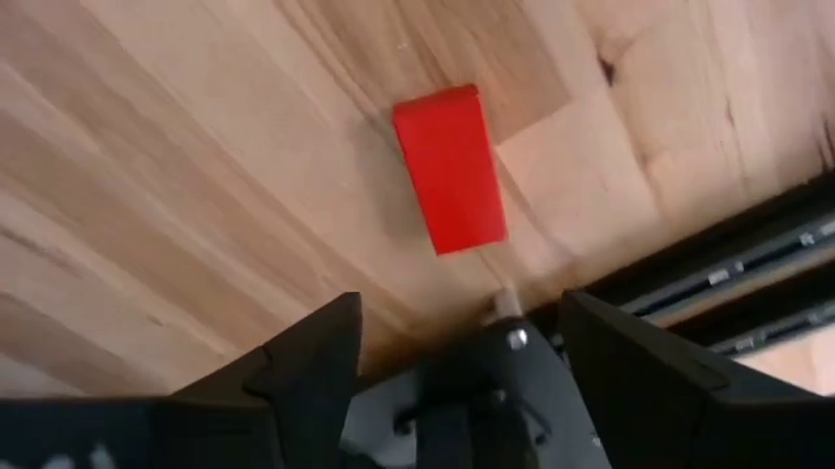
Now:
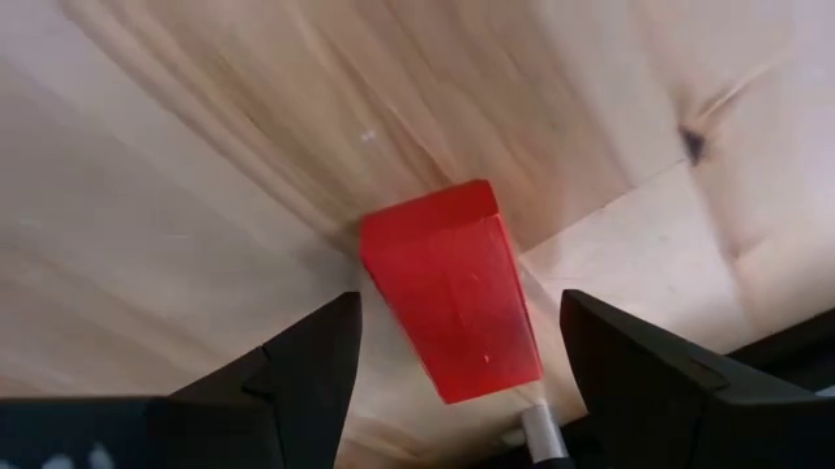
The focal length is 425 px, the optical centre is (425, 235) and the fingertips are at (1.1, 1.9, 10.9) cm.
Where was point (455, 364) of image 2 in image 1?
[447, 220]
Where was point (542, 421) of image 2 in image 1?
[510, 306]
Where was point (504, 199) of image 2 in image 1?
[485, 101]
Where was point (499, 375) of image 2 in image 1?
[475, 233]
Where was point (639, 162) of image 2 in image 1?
[574, 80]
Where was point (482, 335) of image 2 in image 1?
[466, 201]
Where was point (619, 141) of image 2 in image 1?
[560, 64]
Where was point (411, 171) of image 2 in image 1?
[427, 73]
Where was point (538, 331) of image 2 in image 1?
[506, 209]
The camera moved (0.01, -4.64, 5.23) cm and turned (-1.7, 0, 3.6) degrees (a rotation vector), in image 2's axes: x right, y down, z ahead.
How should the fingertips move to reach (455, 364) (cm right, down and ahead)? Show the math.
In image 1: (447, 220)
Lens distortion: small
With the camera's turn undone = (447, 220) rotated by (1.7, 0, -3.6) degrees = (446, 206)
Parallax in y = 206 - 364 = -158 px
Pixels from centre = 206 - 235 = -29 px
Depth = (focal length * move down - pixels from centre * move ahead) / parallax = (425 * (-4.64) - (-29) * 5.23) / (-158) = (-1972 - (-151.67)) / (-158) = -1820.33 / (-158) = 11.5 cm
Right of the camera = (x - centre x) * depth / focal length = (455 - 425) * 11.5 / 425 = 0.8 cm
Down from the camera = (y - centre y) * depth / focal length = (364 - 235) * 11.5 / 425 = 3.5 cm
From the fingertips = (right, down, depth) - fingertips = (0.8, 3.5, 11.5) - (1.1, 1.9, 10.9) = (-0.3, 1.6, 0.6) cm
Between the fingers? maybe
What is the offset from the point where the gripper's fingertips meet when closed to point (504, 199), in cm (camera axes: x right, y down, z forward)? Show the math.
In image 1: (485, 101)
Lens distortion: small
With the camera's turn undone = (485, 101) rotated by (1.7, 0, -3.6) degrees = (477, 83)
Parallax in y = 83 - 199 = -116 px
Pixels from centre = 83 - 235 = -152 px
Depth = (focal length * move down - pixels from centre * move ahead) / parallax = (425 * (-4.64) - (-152) * 5.23) / (-116) = (-1972 - (-794.96)) / (-116) = -1177.04 / (-116) = 10.1 cm
Right of the camera = (x - centre x) * depth / focal length = (504 - 425) * 10.1 / 425 = 1.9 cm
Down from the camera = (y - centre y) * depth / focal length = (199 - 235) * 10.1 / 425 = -0.9 cm
From the fingertips = (right, down, depth) - fingertips = (1.9, -0.9, 10.1) - (1.1, 1.9, 10.9) = (0.8, -2.8, -0.8) cm
Between the fingers? no
